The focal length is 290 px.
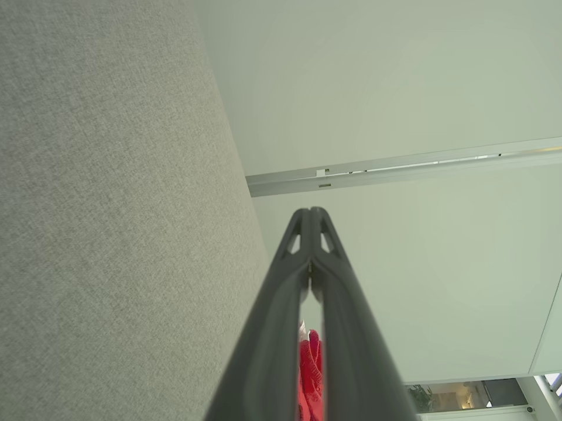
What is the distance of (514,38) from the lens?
0.497 m

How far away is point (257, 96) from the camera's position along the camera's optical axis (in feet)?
2.097

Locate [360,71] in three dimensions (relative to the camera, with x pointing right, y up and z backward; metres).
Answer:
(0.163, 0.286, -0.566)

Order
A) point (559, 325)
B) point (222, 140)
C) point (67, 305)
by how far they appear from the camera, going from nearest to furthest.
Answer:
point (67, 305) < point (222, 140) < point (559, 325)

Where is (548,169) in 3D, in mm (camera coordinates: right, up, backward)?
(608, 93, -600)

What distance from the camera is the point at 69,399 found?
0.159 m

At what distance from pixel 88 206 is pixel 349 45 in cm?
55.8

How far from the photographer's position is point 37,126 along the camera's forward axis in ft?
0.488

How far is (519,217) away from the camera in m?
0.659

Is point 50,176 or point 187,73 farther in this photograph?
point 187,73

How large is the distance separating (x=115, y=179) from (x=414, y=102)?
583 millimetres

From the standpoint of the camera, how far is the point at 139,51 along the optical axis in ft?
0.741

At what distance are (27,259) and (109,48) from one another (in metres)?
0.146

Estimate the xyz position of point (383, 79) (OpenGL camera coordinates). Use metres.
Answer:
(0.209, 0.268, -0.562)

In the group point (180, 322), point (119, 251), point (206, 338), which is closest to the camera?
point (119, 251)

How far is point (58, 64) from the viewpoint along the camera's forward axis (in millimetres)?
160

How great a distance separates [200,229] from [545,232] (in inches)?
33.10

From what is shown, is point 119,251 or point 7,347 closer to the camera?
point 7,347

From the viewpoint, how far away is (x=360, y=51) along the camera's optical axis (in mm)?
551

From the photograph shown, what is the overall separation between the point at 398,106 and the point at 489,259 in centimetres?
48.6

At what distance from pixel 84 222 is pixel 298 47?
1.800 feet

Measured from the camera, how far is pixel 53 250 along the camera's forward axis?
0.507 ft

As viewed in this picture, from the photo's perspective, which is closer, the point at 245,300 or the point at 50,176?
the point at 50,176
